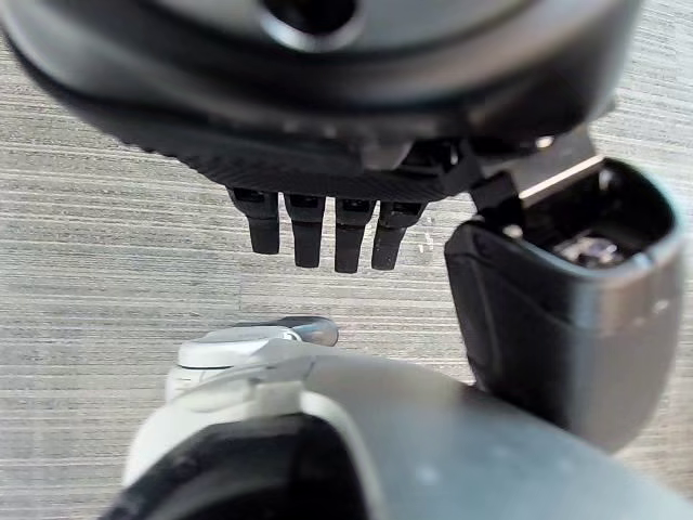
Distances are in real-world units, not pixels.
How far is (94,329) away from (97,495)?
0.280m

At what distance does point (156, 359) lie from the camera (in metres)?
0.550

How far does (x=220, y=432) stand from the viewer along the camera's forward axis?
7.6cm

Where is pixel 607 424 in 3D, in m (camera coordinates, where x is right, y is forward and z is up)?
(0.050, 0.066, -0.030)

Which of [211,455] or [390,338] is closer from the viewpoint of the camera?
[211,455]

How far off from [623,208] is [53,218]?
0.702 meters

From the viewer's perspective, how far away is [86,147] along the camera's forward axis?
20.51 inches

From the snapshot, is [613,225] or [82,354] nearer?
[613,225]

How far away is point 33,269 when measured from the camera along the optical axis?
516 mm

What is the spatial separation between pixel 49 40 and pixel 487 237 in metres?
0.071

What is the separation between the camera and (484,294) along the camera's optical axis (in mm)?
63

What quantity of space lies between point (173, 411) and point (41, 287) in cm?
61.9

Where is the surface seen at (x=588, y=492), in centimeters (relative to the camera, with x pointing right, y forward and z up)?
(4.1, 5.9, -4.0)

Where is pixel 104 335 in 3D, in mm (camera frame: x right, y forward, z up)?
(-414, 537, -103)

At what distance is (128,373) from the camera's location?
1.790 ft

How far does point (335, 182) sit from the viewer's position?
0.276 feet

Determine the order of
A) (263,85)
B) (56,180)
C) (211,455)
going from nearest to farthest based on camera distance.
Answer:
(263,85) → (211,455) → (56,180)

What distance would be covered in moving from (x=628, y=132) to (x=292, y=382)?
0.857 m

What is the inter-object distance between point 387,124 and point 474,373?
59 mm

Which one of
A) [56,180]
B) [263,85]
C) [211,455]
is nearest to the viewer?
[263,85]

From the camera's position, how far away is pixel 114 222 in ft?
1.744

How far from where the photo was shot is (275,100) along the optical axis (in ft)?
0.155

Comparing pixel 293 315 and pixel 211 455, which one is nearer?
pixel 211 455
